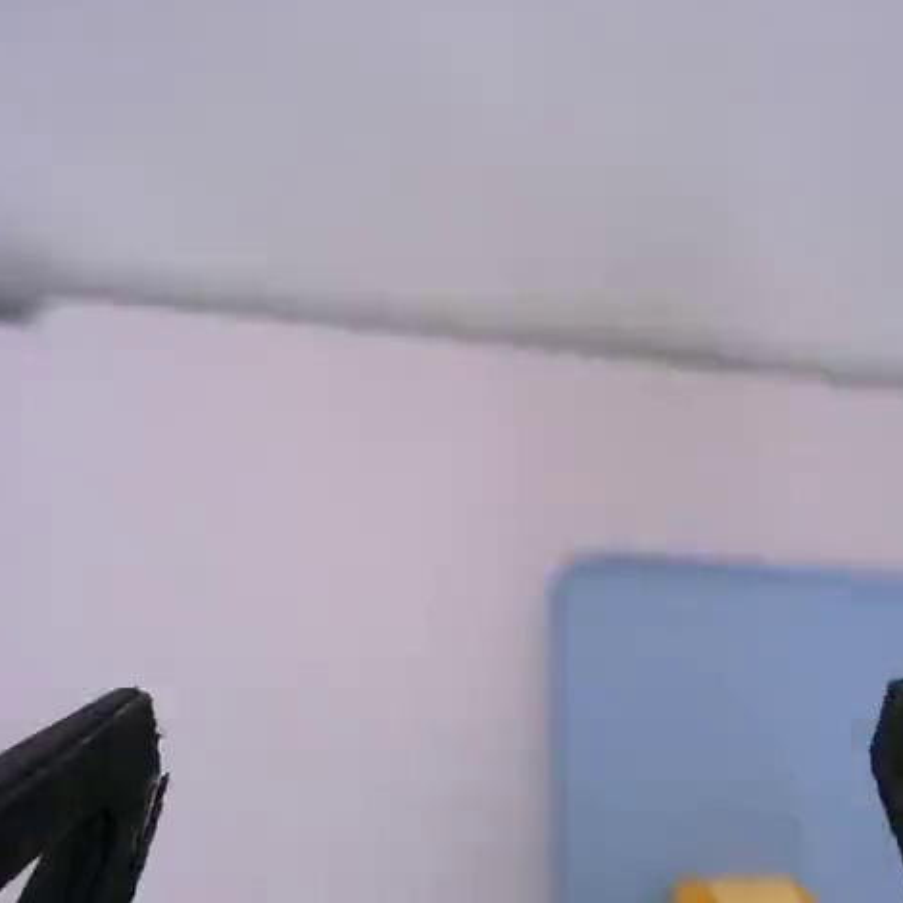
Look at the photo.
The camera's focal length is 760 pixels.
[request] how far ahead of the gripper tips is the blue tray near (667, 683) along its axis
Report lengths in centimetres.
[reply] 20.9
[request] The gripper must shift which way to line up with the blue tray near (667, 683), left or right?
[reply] right
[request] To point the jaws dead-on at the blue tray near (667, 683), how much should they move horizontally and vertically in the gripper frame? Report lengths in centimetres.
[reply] 7.2 to the right / 18.8 down
